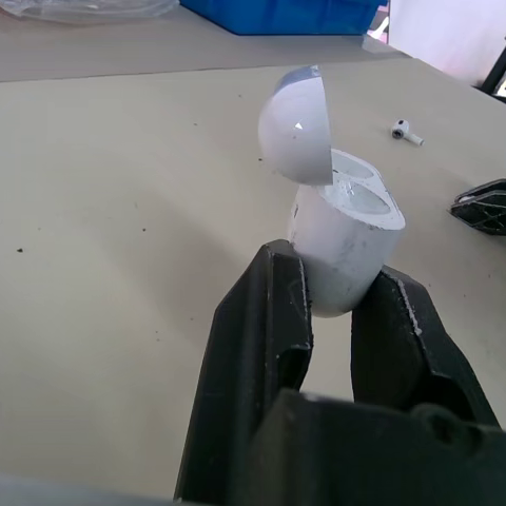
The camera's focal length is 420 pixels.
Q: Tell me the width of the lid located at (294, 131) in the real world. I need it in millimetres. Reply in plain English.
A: From the image, the width of the lid located at (294, 131) is estimated at 13 millimetres.
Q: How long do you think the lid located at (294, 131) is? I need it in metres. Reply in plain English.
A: The physical length of the lid located at (294, 131) comes to roughly 0.019 metres.
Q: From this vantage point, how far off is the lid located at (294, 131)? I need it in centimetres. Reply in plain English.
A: The lid located at (294, 131) has a depth from the camera of 7.0 centimetres.
